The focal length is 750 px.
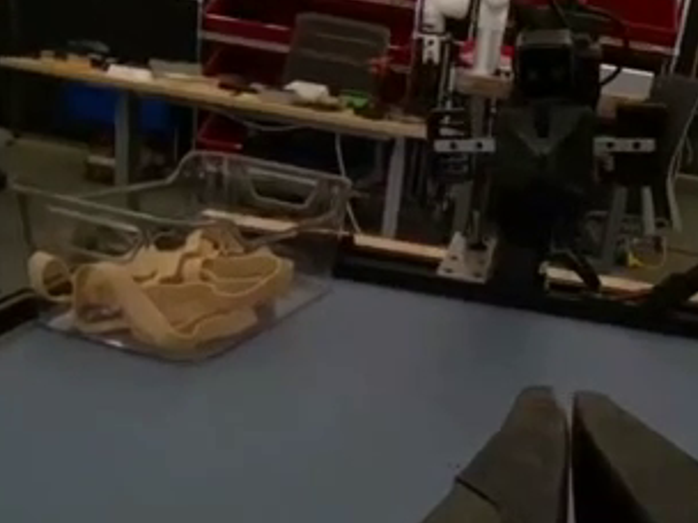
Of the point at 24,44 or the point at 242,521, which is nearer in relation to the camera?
the point at 242,521

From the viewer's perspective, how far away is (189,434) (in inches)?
18.63

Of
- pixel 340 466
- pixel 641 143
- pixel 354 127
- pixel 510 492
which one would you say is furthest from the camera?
pixel 354 127

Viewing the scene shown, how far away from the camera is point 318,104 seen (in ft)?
10.14

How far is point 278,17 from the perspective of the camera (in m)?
3.77

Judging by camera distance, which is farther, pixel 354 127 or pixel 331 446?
pixel 354 127

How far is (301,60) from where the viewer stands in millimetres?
3329

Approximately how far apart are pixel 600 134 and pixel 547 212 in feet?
0.56

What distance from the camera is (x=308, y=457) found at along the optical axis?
45.3 centimetres

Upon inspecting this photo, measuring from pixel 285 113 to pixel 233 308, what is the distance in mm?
2380

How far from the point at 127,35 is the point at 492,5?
7.545ft

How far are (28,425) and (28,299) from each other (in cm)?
16.7

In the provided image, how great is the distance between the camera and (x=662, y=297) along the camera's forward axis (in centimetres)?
73.7

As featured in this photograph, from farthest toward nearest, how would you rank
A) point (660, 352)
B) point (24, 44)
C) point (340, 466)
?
1. point (24, 44)
2. point (660, 352)
3. point (340, 466)

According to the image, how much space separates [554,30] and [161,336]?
37.4 cm

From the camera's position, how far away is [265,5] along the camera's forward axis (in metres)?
3.77

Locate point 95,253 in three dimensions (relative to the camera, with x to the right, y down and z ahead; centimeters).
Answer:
(-18.1, -0.5, 59.7)

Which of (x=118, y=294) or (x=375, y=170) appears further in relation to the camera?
(x=375, y=170)

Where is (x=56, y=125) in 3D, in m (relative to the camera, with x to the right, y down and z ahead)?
(-1.462, -0.694, 4.243)

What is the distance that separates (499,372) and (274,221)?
28.1 centimetres

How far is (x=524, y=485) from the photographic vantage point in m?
0.07

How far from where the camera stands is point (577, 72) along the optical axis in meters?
0.56

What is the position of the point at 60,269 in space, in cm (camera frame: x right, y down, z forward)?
(-20.3, 0.7, 59.3)
